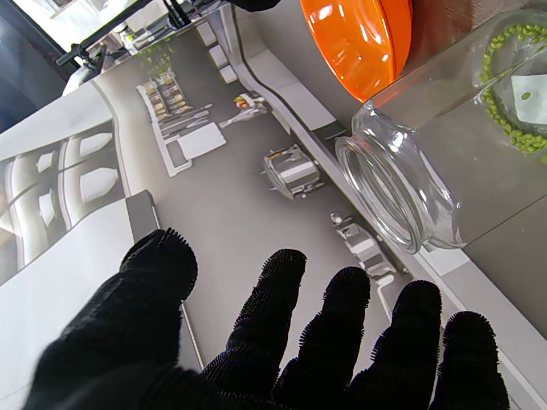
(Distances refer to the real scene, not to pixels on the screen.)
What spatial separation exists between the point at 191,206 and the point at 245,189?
0.11m

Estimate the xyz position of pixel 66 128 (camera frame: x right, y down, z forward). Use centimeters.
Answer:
(-54.7, -20.2, 86.6)

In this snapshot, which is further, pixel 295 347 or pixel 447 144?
pixel 295 347

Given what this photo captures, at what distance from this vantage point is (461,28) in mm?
249

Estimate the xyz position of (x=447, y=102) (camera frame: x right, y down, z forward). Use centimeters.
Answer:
(9.6, -5.6, 16.8)

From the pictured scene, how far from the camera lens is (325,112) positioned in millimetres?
700

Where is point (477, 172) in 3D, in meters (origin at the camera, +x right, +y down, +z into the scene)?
(0.112, -0.018, 0.165)

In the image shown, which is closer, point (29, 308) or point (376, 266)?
point (376, 266)

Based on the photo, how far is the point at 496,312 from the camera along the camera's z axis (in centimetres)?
41.3

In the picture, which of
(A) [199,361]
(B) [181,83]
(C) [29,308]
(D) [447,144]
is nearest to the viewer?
(D) [447,144]

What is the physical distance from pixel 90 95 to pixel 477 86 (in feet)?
3.31

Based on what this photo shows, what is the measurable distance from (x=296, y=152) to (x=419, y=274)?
1.088ft

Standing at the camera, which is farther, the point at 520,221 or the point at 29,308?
the point at 29,308

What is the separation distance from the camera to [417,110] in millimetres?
173

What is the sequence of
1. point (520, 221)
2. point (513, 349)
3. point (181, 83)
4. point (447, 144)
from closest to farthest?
1. point (447, 144)
2. point (520, 221)
3. point (513, 349)
4. point (181, 83)

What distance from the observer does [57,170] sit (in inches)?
30.60

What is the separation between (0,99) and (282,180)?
379.6cm

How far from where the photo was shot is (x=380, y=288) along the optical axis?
1.542ft

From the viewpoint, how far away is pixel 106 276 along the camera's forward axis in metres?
0.57

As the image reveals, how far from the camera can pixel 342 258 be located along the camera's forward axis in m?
0.51

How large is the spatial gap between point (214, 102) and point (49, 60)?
3.74 meters

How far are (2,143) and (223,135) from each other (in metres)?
0.67

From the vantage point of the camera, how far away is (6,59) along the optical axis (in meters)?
3.22
